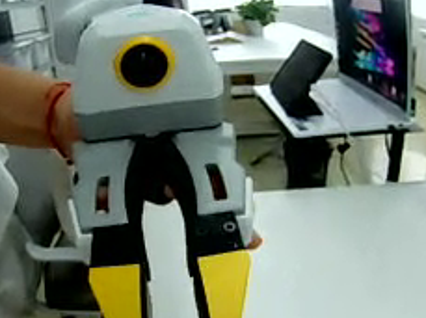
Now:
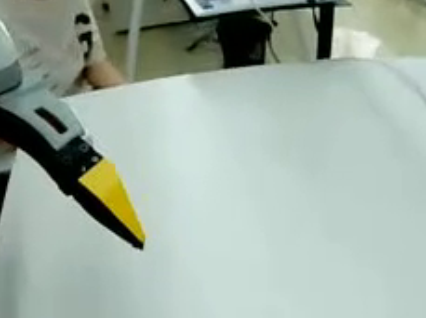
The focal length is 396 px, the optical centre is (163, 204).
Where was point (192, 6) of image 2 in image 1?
[289, 126]
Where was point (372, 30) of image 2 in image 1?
[425, 150]
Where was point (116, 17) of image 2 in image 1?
hidden
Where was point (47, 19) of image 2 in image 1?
hidden
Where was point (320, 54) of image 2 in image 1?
[390, 178]
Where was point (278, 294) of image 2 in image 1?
out of view
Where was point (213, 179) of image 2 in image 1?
[312, 284]
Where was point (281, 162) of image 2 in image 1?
[369, 272]
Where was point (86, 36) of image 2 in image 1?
hidden
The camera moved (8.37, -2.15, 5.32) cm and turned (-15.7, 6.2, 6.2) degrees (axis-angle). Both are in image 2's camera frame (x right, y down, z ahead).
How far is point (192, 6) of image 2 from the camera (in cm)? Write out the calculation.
In image 1: (289, 126)
Lens distortion: too large to triangulate
Depth ≈ 59.6 cm
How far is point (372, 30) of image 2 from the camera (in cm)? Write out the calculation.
In image 1: (425, 150)
Lens distortion: too large to triangulate
Depth ≈ 235.1 cm
